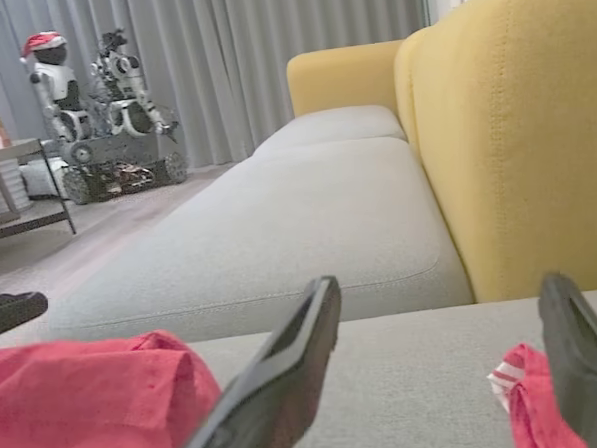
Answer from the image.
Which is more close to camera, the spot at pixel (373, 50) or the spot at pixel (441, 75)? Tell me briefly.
That would be the spot at pixel (441, 75).

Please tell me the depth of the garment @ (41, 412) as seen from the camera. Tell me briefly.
The camera is 0.296 m from the garment @ (41, 412).

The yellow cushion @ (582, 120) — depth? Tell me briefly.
Roughly 0.455 m.

